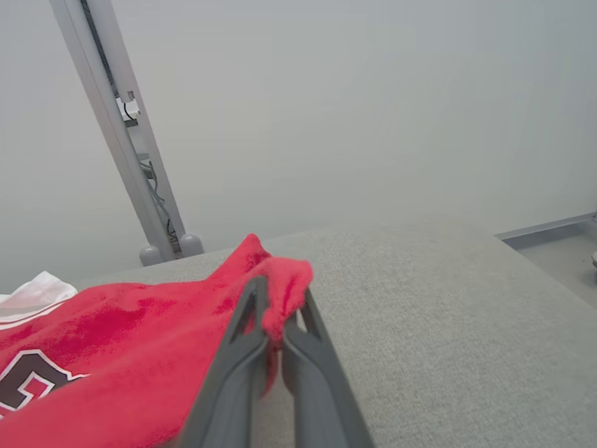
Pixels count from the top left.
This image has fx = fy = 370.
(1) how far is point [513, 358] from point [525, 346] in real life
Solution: 0.6in.
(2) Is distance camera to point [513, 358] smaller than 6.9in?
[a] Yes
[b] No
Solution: b
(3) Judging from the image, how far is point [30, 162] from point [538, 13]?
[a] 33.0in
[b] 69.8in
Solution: a
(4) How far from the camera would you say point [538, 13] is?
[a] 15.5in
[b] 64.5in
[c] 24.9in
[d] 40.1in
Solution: c
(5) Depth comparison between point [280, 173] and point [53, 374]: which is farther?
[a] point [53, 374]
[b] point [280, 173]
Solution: b
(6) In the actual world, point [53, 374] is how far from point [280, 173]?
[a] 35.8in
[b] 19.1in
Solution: b
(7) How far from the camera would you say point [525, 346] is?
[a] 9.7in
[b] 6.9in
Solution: a
